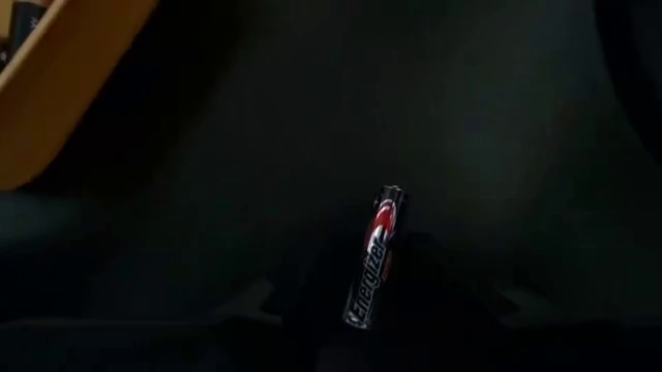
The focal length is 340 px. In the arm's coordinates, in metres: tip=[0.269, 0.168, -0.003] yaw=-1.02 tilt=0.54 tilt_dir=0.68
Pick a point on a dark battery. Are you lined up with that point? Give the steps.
Dark battery: pixel (366, 289)
Where the gripper would land: (364, 247)
Gap right in the image ≈ 0.001 m
Gap up in the image ≈ -0.012 m
Image right, in the arm's axes = (cos(yaw), sin(yaw)) = (cos(-1.02), sin(-1.02)) = (0.523, -0.852)
Image up, in the arm's axes = (-sin(yaw), cos(yaw)) = (0.852, 0.523)
Move = gap right * image right + gap up * image up = 0.001 * (0.523, -0.852) + (-0.012) * (0.852, 0.523) = (-0.010, -0.007) m
Goal = tip + move = (0.269, 0.168) + (-0.010, -0.007) = (0.259, 0.161) m
Distance to move = sqrt((-0.010)^2 + (-0.007)^2) = 0.012 m
Lined up (within 0.02 m)? 0.012 < 0.02, so yes
